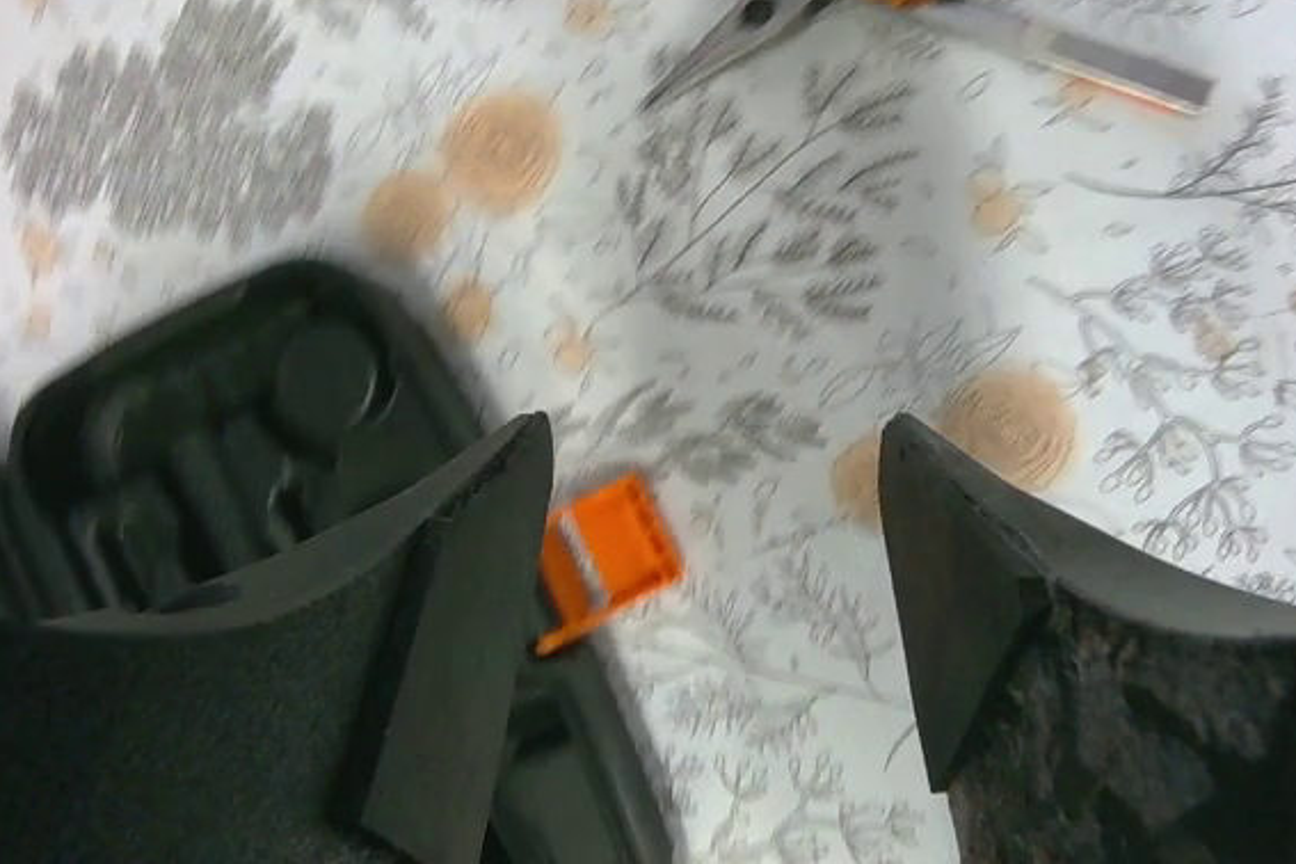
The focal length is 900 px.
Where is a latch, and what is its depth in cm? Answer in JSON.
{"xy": [609, 554], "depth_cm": 28.0}
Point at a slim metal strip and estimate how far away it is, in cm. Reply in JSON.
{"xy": [1075, 58], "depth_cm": 26.1}
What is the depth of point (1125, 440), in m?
0.26
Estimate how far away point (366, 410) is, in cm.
28.0
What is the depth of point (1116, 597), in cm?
7.4
